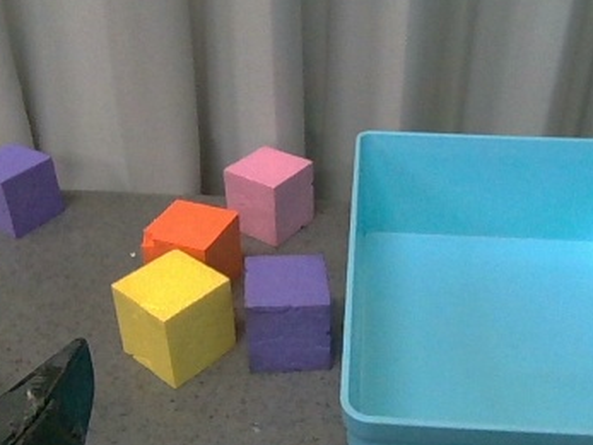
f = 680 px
**my fingertips and the yellow block, less than 60 centimeters apart?
(1) No
(2) Yes**
(2)

